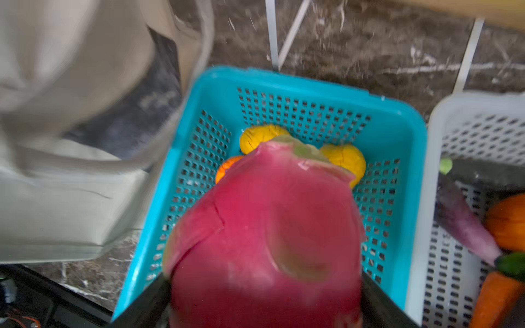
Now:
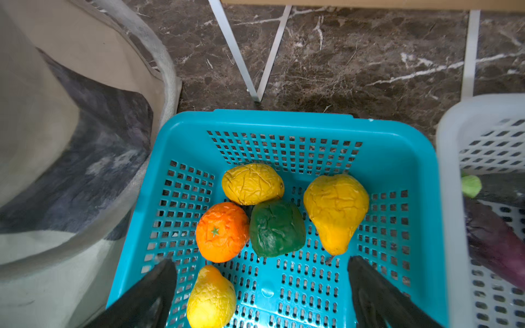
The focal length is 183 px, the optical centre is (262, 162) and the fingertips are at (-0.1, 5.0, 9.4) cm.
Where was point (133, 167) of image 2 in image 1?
[169, 110]
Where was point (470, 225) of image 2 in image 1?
[439, 192]
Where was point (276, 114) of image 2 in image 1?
[304, 80]
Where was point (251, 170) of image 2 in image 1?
[271, 130]
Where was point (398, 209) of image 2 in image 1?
[389, 173]
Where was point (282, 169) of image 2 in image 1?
[294, 135]
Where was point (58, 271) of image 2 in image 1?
[101, 185]
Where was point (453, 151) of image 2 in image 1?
[438, 135]
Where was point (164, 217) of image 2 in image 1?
[192, 159]
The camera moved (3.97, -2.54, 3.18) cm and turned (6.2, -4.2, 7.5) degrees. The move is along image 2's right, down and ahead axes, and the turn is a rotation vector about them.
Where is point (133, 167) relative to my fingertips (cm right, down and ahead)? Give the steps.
Same point in image 1: (169, 110)
Lens distortion: small
Corrected for the turn = (169, 110) rotated by (-6.2, 4.2, -7.5) degrees = (183, 143)
Parallax in x = 183 - 133 = 50 px
Pixels from centre = 183 - 262 = -79 px
Depth = (focal length × move right - pixels from centre × move ahead) / parallax = (183 × 3.97 - (-79) × 3.18) / 50 = (726.51 - (-251.22)) / 50 = 977.73 / 50 = 19.6 cm
Right of the camera = (x - centre x) × depth / focal length = (133 - 262) × 19.6 / 183 = -13.8 cm
Down from the camera = (y - centre y) × depth / focal length = (167 - 162) × 19.6 / 183 = 0.5 cm
From the fingertips = (right, down, depth) - fingertips = (-13.8, 0.5, 19.6) - (-0.1, 5.0, 9.4) = (-13.7, -4.5, 10.2) cm
Is that point where the fingertips would close? no
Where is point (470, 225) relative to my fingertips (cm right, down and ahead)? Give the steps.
Same point in image 1: (439, 192)
Lens distortion: small
Corrected for the turn = (439, 192) rotated by (-6.2, 4.2, -7.5) degrees = (475, 189)
Parallax in y = 189 - 225 = -36 px
Pixels from centre = 189 - 162 = 27 px
Depth = (focal length × move down - pixels from centre × move ahead) / parallax = (183 × (-2.54) - 27 × 3.18) / (-36) = (-464.82 - 85.86) / (-36) = -550.68 / (-36) = 15.3 cm
Right of the camera ≈ 17.5 cm
Down from the camera ≈ 5.0 cm
From the fingertips = (right, down, depth) - fingertips = (17.5, 5.0, 15.3) - (-0.1, 5.0, 9.4) = (17.6, 0.0, 5.9) cm
Is that point where the fingertips would close? no
